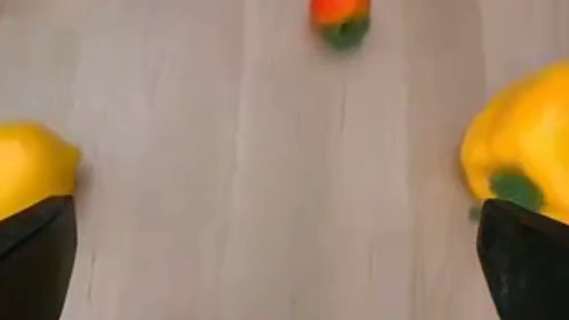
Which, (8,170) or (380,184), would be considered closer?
(8,170)

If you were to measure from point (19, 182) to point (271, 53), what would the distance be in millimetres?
157

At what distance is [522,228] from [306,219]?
8.69 inches

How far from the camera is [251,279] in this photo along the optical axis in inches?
11.91

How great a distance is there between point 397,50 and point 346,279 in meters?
0.136

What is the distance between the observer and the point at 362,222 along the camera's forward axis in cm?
31.9

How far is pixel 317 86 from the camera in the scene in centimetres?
33.6

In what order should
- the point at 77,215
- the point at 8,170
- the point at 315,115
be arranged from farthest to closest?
the point at 315,115, the point at 77,215, the point at 8,170

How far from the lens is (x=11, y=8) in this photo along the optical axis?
0.321m

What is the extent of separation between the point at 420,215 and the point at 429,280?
3.4 cm

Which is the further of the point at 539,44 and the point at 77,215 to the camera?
the point at 539,44

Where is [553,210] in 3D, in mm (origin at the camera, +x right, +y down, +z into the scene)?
(119, 22, 276)

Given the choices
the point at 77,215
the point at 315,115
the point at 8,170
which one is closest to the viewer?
the point at 8,170

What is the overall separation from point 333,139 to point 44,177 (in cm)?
15.4

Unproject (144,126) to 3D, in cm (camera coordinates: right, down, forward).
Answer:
(-7.7, -1.8, 31.4)

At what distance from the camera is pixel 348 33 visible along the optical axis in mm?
332

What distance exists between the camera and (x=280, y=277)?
0.305m

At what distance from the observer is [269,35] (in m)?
0.340

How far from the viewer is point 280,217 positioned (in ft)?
1.027

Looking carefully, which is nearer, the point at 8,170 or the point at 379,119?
the point at 8,170

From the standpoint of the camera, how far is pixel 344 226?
0.317m

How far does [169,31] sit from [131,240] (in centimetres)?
12.1

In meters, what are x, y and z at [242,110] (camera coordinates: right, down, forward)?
(-0.024, -0.028, 0.326)
